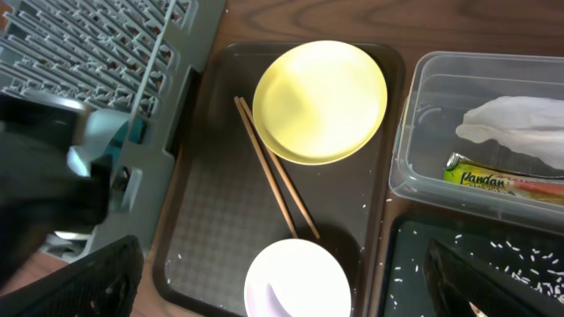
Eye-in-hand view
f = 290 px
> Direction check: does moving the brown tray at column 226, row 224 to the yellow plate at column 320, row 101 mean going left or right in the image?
right
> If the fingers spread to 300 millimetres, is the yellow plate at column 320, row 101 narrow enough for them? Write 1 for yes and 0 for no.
1
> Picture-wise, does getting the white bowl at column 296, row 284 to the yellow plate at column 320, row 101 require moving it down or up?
up
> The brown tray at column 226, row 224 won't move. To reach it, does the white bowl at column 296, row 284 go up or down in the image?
up
